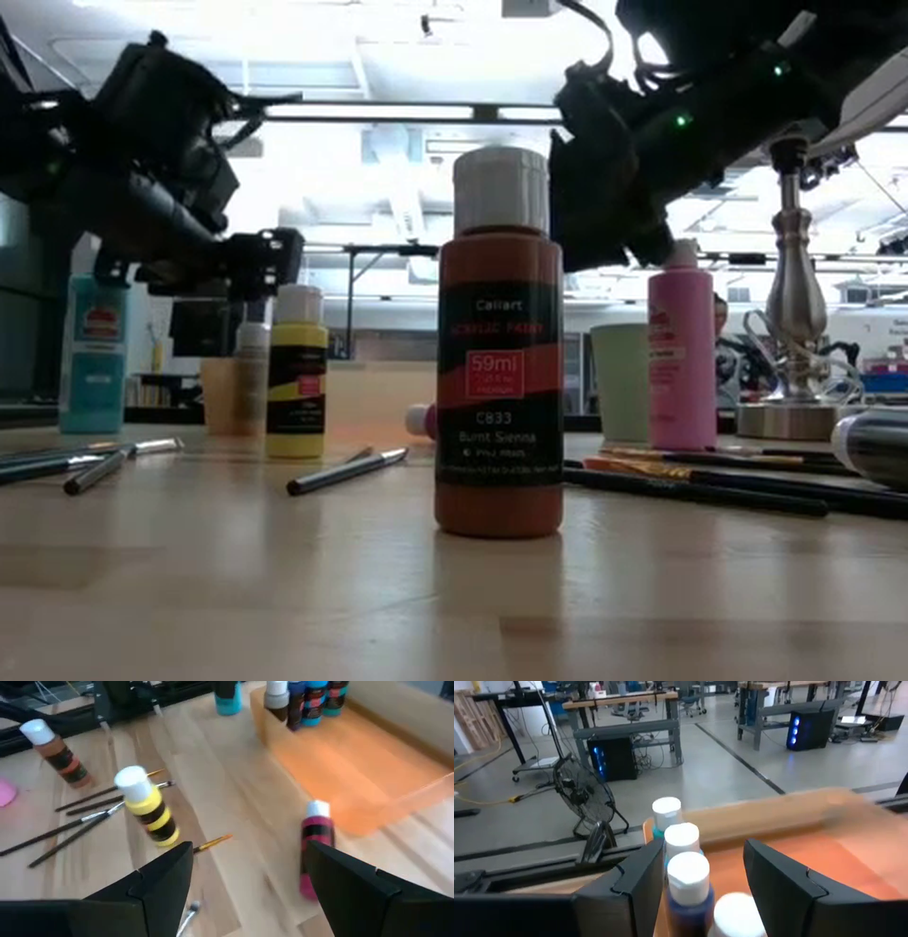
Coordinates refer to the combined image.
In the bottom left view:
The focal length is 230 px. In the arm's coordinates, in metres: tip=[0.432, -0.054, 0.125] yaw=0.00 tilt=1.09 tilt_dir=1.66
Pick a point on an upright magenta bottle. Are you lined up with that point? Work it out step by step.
Upright magenta bottle: at (317, 832)
Spot straight below the gripper: (266, 925)
Error right in the image ≈ 0.058 m
Error up in the image ≈ 0.073 m
Image right, in the arm's axes = (cos(yaw), sin(yaw)) = (cos(0.00), sin(0.00)) = (1.000, 0.000)
Image up, in the arm's axes = (-sin(yaw), cos(yaw)) = (0.000, 1.000)
Move = error right · image right + error up · image up = 0.058 · (1.000, 0.000) + 0.073 · (0.000, 1.000) = (0.058, 0.073) m
Target = tip + move = (0.432, -0.054) + (0.058, 0.073) = (0.490, 0.019) m
Distance to move = √(0.058² + 0.073²) = 0.093 m
Lined up (within 0.02 m)? 0.093 ≥ 0.02, so no
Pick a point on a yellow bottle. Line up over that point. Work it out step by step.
Yellow bottle: at (150, 810)
Spot straight below the gripper: (266, 925)
Error right in the image ≈ -0.099 m
Error up in the image ≈ 0.086 m
Image right, in the arm's axes = (cos(yaw), sin(yaw)) = (cos(0.00), sin(0.00)) = (1.000, 0.000)
Image up, in the arm's axes = (-sin(yaw), cos(yaw)) = (0.000, 1.000)
Move = error right · image right + error up · image up = -0.099 · (1.000, 0.000) + 0.086 · (0.000, 1.000) = (-0.099, 0.086) m
Target = tip + move = (0.432, -0.054) + (-0.099, 0.086) = (0.333, 0.032) m
Distance to move = √((-0.099)² + 0.086²) = 0.131 m
Lined up already (within 0.02 m)? 0.131 ≥ 0.02, so no
